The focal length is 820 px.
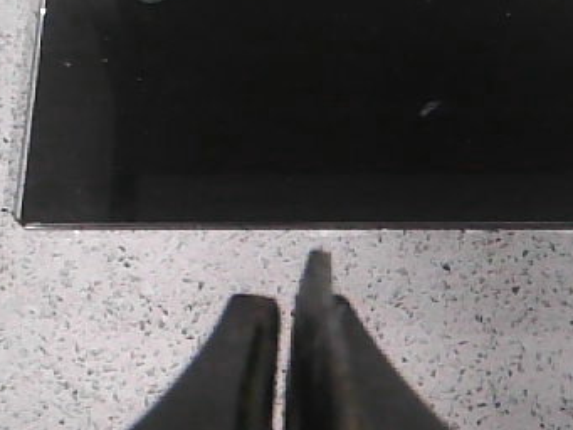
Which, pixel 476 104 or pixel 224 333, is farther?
pixel 476 104

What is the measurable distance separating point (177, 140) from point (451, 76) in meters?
0.107

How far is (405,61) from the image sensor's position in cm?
31.3

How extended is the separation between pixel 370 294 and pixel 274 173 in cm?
5.4

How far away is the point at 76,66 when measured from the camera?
305 mm

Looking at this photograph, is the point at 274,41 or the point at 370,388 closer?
the point at 370,388

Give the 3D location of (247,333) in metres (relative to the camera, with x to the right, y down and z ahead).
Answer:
(-0.005, 0.015, 0.109)

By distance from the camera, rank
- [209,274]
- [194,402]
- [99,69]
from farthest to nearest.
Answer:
1. [99,69]
2. [209,274]
3. [194,402]

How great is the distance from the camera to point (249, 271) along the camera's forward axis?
0.938 ft

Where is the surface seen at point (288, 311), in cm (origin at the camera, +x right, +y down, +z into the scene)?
(0.1, 3.4, 29.4)

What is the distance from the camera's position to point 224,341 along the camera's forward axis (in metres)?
0.107

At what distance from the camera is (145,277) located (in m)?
0.283

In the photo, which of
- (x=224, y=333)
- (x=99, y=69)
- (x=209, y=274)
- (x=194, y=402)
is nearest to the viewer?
(x=194, y=402)

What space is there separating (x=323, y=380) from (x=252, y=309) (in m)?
0.023

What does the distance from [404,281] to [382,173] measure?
0.039 m

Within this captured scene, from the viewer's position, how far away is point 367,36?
1.037 feet

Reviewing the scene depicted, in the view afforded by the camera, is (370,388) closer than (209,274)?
Yes

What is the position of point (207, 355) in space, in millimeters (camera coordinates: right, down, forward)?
(-10, 17, 103)

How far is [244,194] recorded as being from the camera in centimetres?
29.2

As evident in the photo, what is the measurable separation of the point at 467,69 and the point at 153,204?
0.425 feet

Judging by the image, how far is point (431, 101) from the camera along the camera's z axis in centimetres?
30.7

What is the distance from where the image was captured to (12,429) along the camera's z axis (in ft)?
0.868

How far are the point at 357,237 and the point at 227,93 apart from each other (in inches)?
2.85
